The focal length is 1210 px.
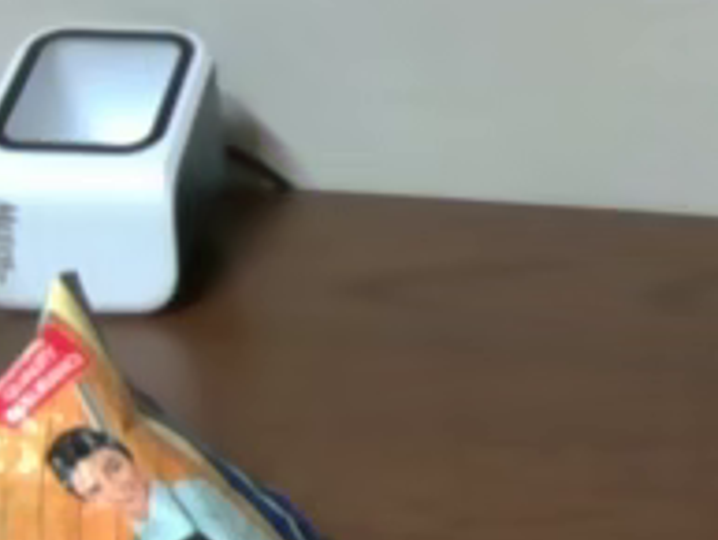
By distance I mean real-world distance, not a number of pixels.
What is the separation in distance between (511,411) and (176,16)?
0.924 ft

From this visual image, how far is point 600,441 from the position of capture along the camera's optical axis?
1.353ft

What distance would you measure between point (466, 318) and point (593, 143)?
135 millimetres

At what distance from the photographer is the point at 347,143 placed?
618 millimetres

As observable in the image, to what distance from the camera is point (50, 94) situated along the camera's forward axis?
543 millimetres

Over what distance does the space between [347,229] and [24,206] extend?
0.148 m

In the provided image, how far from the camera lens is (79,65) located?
21.85 inches

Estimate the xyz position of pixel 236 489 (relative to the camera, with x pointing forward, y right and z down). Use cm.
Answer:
(34.5, -3.3, 6.2)

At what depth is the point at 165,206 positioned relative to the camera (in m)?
0.495

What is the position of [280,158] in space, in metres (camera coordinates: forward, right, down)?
(0.630, -0.035, -0.054)

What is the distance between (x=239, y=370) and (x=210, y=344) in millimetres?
25

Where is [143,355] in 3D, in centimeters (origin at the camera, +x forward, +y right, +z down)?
(48.9, -8.0, 3.4)

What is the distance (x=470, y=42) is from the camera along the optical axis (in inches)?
22.81

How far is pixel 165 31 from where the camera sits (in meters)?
0.617

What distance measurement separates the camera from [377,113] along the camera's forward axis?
607mm

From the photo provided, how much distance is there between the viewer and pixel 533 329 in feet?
1.601

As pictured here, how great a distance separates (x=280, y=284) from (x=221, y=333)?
4.8cm
